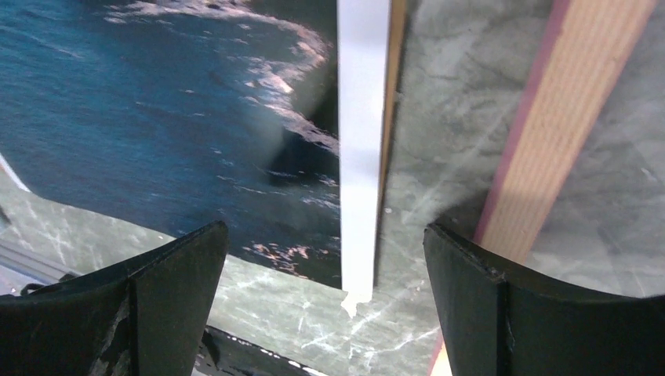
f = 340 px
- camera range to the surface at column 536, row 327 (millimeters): 65
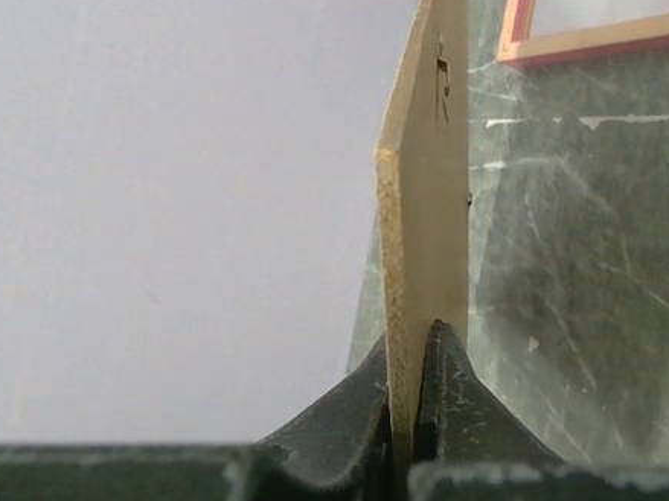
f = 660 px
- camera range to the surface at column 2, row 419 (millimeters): 615
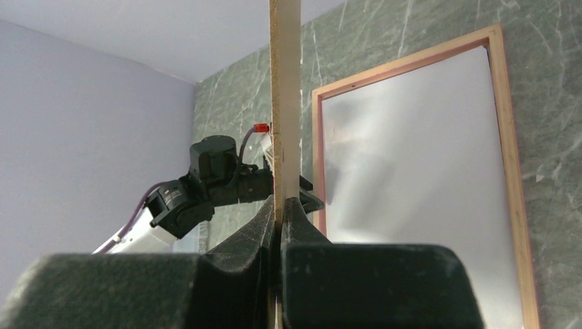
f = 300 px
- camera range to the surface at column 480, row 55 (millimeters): 429
